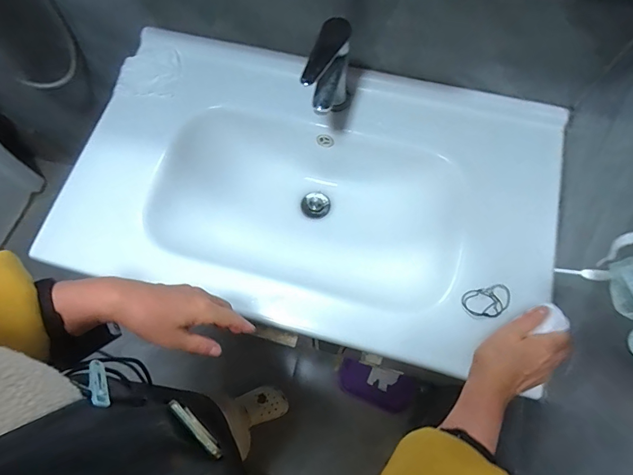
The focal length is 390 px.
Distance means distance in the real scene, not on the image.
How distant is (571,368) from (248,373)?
995mm

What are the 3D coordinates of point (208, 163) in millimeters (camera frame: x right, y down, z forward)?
(-199, -136, 723)

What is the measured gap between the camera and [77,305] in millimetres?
358

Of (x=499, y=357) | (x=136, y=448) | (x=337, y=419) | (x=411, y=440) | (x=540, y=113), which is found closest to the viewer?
(x=136, y=448)

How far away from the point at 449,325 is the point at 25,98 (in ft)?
4.284

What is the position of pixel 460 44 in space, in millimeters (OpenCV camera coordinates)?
(218, -291, 595)

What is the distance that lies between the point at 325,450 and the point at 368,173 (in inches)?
33.91

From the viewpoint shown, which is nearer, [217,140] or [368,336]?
[368,336]

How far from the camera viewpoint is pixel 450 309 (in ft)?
1.867

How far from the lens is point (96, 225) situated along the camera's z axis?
0.670 m

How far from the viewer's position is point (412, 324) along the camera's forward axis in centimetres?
56.8

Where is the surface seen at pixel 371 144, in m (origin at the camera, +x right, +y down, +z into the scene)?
(0.100, -0.169, 0.714)

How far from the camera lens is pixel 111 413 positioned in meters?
0.312

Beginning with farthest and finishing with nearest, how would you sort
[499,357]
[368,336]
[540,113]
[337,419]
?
[337,419] → [540,113] → [368,336] → [499,357]

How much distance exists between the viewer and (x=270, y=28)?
2.315 feet

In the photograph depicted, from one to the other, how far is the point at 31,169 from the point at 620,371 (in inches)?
64.78

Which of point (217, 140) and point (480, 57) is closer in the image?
point (480, 57)

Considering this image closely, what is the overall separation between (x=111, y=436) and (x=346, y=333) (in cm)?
33.6

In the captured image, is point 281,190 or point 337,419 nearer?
point 281,190

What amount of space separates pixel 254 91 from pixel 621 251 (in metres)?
0.611

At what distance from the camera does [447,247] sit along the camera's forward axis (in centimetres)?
68.8

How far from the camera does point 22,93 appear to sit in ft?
3.698

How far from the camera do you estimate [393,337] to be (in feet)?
1.833
